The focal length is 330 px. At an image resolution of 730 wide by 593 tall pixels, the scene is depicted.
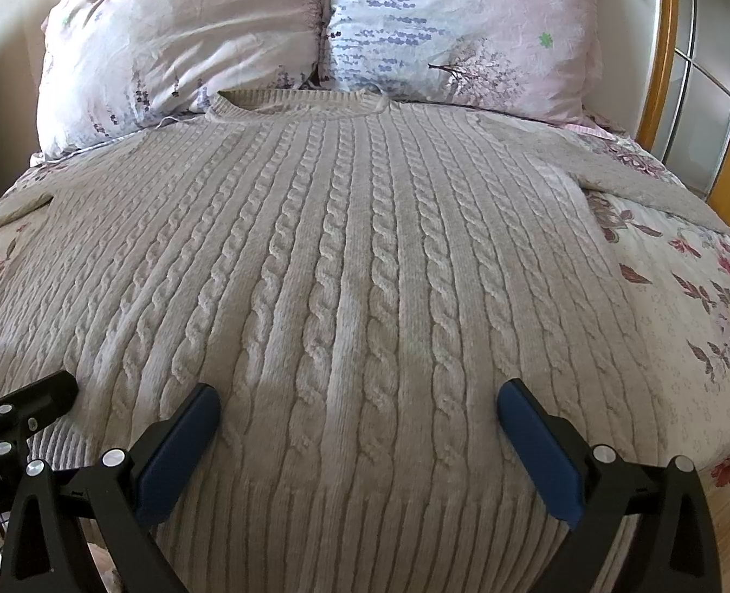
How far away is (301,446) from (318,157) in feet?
0.737

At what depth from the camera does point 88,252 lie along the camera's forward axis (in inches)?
6.64

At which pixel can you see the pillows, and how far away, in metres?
[187,46], 0.302 metres

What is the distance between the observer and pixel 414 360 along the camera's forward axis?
0.403 feet

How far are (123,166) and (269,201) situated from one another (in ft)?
0.768

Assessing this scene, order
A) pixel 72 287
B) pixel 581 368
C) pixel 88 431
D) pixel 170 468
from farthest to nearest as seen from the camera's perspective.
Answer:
pixel 72 287, pixel 581 368, pixel 88 431, pixel 170 468

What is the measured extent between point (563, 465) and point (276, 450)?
0.280ft

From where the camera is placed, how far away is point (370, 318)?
13.5 centimetres

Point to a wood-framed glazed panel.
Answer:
(712, 73)

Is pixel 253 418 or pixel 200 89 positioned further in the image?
pixel 200 89

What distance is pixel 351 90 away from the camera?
15.59 inches

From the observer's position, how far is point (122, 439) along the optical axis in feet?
0.297

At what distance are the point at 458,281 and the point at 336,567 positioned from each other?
0.415ft

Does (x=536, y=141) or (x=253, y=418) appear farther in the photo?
(x=536, y=141)

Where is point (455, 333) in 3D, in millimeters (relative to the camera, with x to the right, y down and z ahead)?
(36, 15, 131)

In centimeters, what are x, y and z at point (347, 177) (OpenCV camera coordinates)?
(-1.2, -8.3, 22.3)

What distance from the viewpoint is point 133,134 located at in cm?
34.6

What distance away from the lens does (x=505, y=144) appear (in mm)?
286

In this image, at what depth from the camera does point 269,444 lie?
10.0cm
